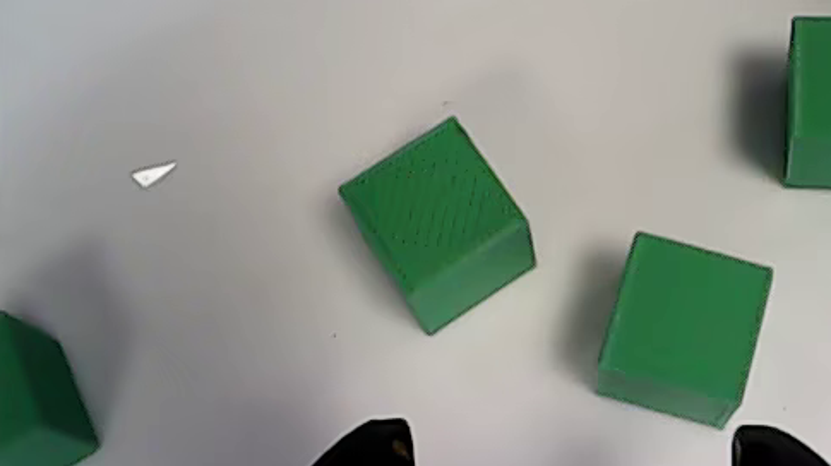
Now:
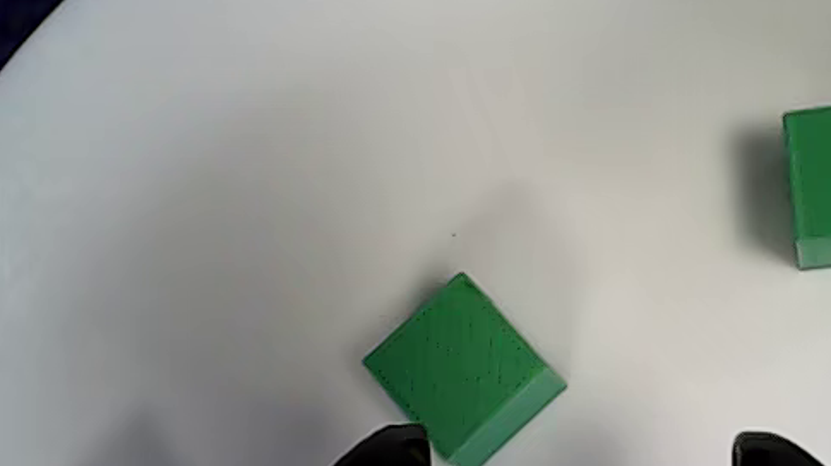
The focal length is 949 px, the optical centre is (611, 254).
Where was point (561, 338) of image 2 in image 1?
[537, 214]
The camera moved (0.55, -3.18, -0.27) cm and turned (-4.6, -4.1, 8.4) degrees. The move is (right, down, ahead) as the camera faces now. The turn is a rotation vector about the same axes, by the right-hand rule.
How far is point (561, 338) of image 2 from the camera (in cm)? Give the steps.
Match in image 1: (537, 214)
Lens distortion: small
Without the rotation = (537, 214) rotated by (4.6, 4.1, -8.4) degrees = (594, 144)
Parallax in y = 144 − 338 = -194 px
Pixels from centre = 144 − 254 = -110 px
Depth = (focal length × move down − pixels from centre × move ahead) / parallax = (949 × (-3.18) − (-110) × (-0.27)) / (-194) = (-3017.82 − 29.7) / (-194) = -3047.52 / (-194) = 15.7 cm
